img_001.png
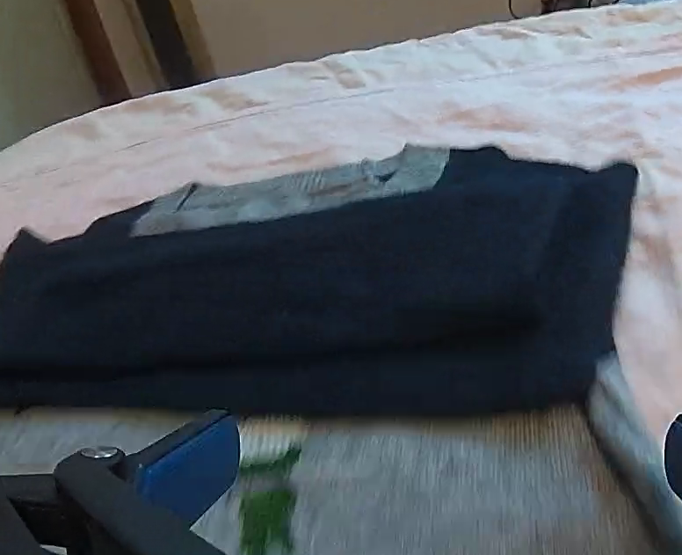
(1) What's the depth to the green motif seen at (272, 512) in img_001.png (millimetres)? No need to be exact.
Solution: 202
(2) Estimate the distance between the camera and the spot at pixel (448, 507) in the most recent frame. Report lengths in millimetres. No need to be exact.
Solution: 181
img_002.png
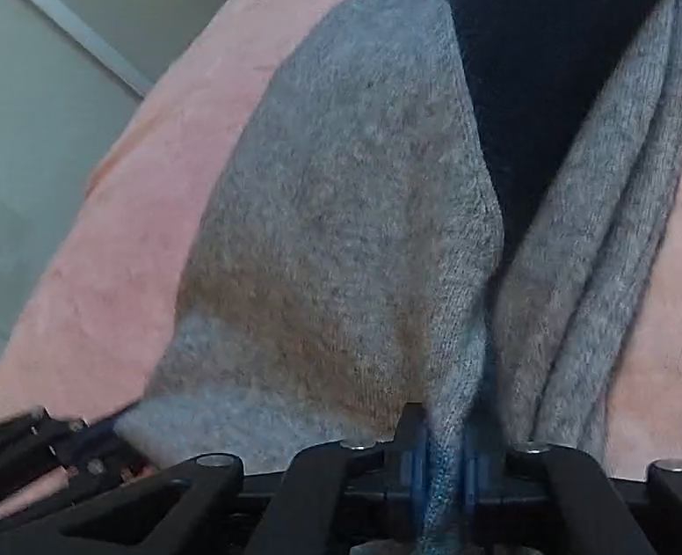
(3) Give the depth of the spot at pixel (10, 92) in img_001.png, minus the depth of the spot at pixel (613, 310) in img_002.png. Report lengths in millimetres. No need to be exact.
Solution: 1127
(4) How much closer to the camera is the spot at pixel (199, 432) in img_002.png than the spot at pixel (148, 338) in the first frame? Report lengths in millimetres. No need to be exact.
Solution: 85
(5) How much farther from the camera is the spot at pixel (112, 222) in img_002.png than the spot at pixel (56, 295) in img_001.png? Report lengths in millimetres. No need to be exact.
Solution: 199
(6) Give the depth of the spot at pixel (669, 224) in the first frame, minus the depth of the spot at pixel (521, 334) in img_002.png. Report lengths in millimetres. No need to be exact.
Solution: 114
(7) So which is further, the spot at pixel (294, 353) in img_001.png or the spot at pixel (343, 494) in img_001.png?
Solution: spot at pixel (294, 353) in img_001.png
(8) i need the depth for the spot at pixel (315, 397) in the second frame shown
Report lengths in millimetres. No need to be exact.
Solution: 181
